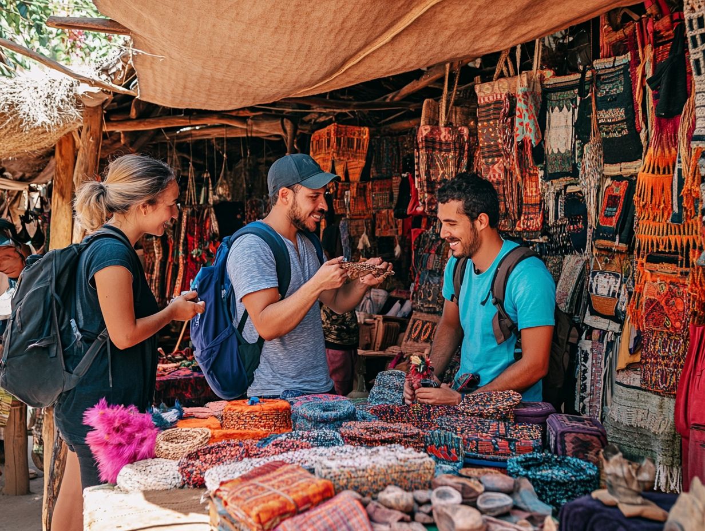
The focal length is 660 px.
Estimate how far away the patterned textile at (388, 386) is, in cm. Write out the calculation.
Opposite edges: (368, 397), (403, 397)
Real size ~ 16.2 cm
Apparent size = 403 - 368 = 35 px
Distance = focal length * real size / apparent size = 660 * 16.2 / 35 = 305.5 cm
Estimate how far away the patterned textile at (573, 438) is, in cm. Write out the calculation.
Opposite edges: (546, 438), (607, 438)
Real size ~ 18.9 cm
Apparent size = 607 - 546 = 61 px
Distance = focal length * real size / apparent size = 660 * 18.9 / 61 = 204.5 cm
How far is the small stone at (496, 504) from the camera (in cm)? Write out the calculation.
Opposite edges: (476, 502), (512, 506)
Real size ~ 9.0 cm
Apparent size = sqrt((512 - 476)**2 + (506 - 502)**2) = 36 px
Distance = focal length * real size / apparent size = 660 * 9.0 / 36 = 165.0 cm
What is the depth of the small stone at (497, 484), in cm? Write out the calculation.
Opposite edges: (479, 480), (514, 485)
Real size ~ 9.2 cm
Apparent size = sqrt((514 - 479)**2 + (485 - 480)**2) = 35 px
Distance = focal length * real size / apparent size = 660 * 9.2 / 35 = 173.5 cm
